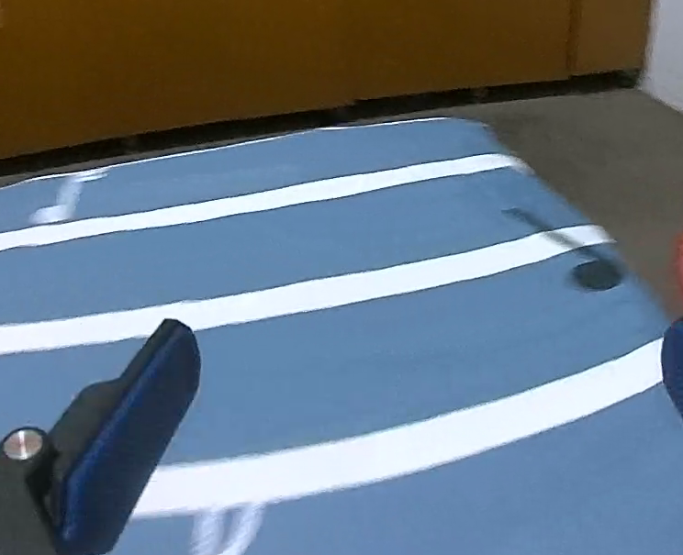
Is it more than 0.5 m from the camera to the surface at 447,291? no
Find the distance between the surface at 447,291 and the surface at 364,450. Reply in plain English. I get 0.130 m.
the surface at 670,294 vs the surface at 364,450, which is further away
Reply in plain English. I think the surface at 670,294.
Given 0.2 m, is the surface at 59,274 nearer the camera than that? no
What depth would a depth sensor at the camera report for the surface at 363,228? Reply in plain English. 0.424 m, roughly.
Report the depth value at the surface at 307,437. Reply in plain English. Somewhere near 0.283 m.
